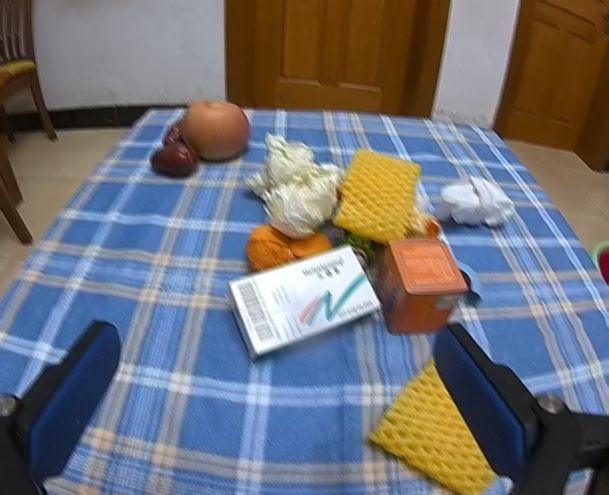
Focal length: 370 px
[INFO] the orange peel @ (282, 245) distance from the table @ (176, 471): 16.9 cm
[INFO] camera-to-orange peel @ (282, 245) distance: 27.0 cm
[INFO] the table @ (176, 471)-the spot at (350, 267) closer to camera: The table @ (176, 471)
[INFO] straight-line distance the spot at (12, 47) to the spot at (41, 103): 35.2 cm
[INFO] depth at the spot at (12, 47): 119.3 cm
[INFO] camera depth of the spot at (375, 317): 25.2 cm
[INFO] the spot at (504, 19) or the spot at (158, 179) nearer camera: The spot at (158, 179)
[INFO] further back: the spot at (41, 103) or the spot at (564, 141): The spot at (564, 141)
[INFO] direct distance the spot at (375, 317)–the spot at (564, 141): 241.4 cm
